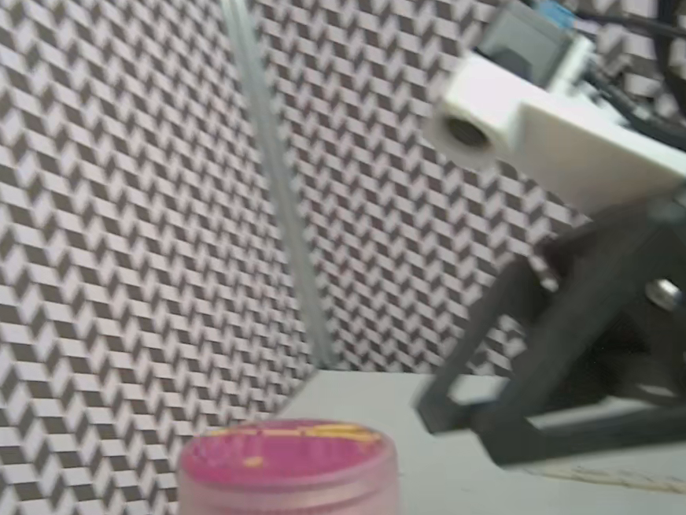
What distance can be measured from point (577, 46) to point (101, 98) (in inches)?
20.16

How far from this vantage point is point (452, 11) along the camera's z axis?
66.0 centimetres

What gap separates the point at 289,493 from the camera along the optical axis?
0.221ft

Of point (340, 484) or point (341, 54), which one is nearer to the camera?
point (340, 484)

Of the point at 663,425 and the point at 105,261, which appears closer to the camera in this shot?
the point at 663,425

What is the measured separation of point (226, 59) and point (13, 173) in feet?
1.206

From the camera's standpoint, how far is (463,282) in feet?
2.503

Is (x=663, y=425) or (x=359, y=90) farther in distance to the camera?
(x=359, y=90)

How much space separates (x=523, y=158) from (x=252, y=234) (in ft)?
1.964

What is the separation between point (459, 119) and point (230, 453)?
165 millimetres

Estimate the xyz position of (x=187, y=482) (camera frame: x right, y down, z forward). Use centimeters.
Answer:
(-2.2, 3.0, 7.2)

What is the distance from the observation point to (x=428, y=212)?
2.474ft

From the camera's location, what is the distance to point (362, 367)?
88.1 cm

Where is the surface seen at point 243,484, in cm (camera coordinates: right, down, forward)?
(-1.3, 2.8, 6.8)

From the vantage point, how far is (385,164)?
75.9cm

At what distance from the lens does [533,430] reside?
0.539 ft

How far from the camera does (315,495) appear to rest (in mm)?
68

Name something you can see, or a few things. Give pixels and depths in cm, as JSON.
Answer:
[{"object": "translucent cap", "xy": [286, 487], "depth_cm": 6.8}]
